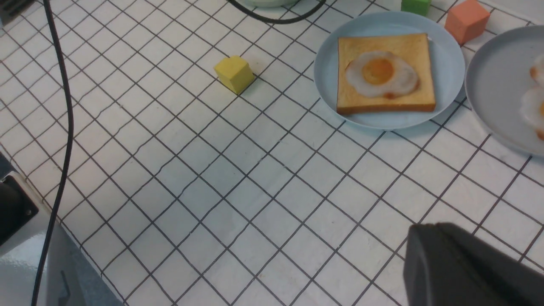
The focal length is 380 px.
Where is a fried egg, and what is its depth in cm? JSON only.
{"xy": [380, 75], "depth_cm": 49.1}
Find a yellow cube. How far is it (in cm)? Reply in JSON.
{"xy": [233, 70], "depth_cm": 53.2}
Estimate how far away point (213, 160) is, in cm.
51.7
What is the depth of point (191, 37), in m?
0.64
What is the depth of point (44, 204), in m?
0.54
